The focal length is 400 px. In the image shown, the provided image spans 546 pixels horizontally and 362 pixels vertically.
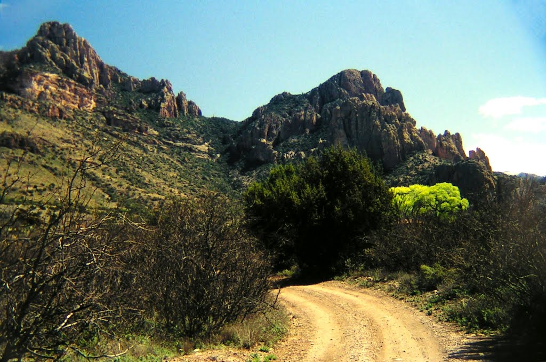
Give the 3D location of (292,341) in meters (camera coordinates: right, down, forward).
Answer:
(0.52, 4.20, 10.44)

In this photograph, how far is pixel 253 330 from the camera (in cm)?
993

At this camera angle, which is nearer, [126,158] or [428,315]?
[428,315]

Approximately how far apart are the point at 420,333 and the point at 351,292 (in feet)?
23.9

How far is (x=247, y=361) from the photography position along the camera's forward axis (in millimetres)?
7922

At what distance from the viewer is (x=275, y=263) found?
89.6 ft

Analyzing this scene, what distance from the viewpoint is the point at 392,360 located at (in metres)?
8.10

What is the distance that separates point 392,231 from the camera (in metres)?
20.4

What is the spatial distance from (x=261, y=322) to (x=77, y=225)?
756 centimetres

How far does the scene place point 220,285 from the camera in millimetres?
9805

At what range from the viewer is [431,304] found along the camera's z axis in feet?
41.9

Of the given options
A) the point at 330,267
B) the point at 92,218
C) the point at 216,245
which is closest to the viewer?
the point at 92,218

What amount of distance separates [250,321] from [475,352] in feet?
17.7

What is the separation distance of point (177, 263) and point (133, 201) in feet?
119

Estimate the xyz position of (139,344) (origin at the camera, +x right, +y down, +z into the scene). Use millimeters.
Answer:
(-2473, 3039, 7398)

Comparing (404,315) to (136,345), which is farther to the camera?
(404,315)

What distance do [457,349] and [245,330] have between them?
15.7 ft

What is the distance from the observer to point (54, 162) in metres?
47.4

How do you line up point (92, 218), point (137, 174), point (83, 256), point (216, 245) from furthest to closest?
point (137, 174) → point (216, 245) → point (92, 218) → point (83, 256)

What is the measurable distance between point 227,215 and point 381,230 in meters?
12.8

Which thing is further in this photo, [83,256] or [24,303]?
[83,256]

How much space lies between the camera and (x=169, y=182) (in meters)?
65.4

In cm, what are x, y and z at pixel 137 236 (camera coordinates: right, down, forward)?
(-387, 159, 1139)
